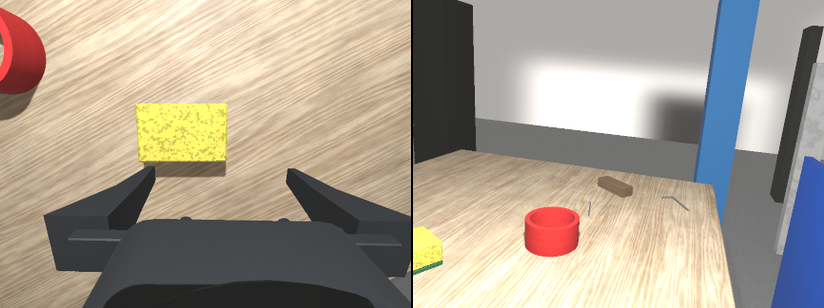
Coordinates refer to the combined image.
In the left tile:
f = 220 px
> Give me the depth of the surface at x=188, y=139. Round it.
It's about 24cm away.
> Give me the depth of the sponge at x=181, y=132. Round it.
It's about 24cm away.
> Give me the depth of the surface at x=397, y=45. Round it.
It's about 27cm away.
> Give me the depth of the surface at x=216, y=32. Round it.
It's about 26cm away.
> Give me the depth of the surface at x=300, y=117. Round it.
It's about 28cm away.
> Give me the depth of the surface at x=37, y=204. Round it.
It's about 30cm away.
